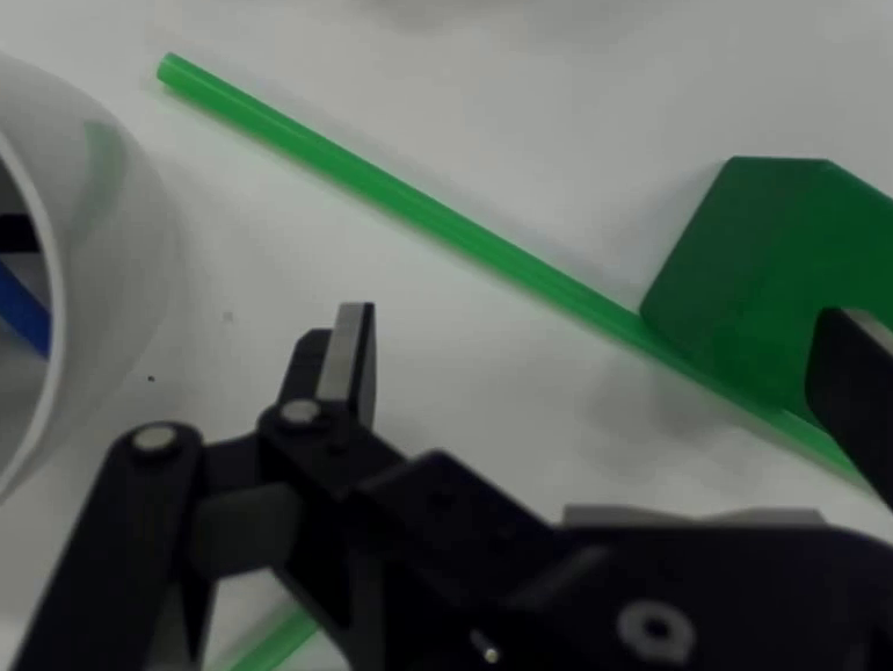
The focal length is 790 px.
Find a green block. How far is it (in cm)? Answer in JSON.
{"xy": [799, 243], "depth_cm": 16.6}
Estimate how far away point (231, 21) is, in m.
0.205
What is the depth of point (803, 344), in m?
0.170
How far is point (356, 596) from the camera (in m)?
0.100
